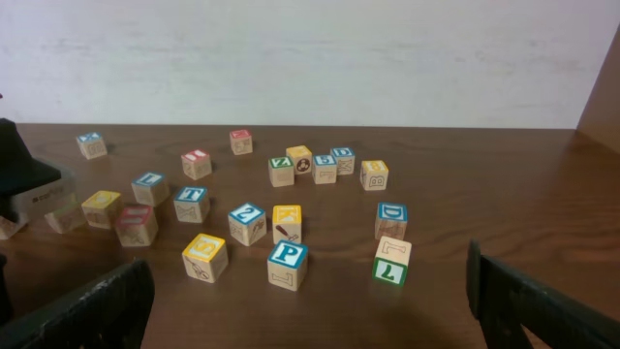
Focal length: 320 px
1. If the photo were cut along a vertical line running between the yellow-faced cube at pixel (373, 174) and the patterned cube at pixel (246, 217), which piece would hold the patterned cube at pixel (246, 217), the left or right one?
left
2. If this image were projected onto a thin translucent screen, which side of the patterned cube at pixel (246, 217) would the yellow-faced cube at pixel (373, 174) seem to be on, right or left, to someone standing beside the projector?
right
